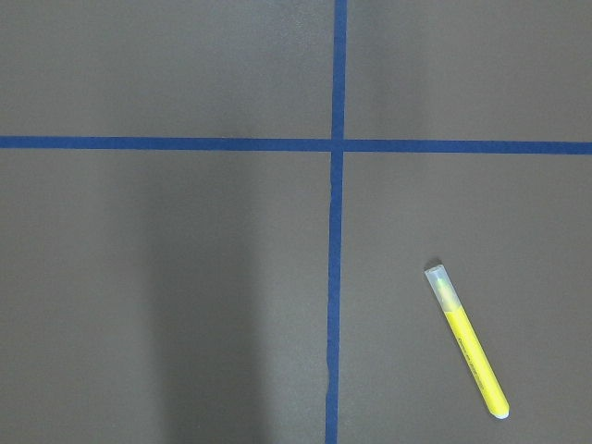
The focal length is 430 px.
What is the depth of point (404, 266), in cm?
35.3
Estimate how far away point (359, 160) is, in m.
0.349
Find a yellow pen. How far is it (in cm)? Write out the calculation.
Pixel: (475, 358)
Edges: (433, 267), (504, 418)
Apparent size = sqrt((504 - 433)^2 + (418 - 267)^2) = 167 px
Physical size: about 13.8 cm
Depth = focal length * physical size / apparent size = 430 * 13.8 / 167 = 35.5 cm
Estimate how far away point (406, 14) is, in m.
0.343
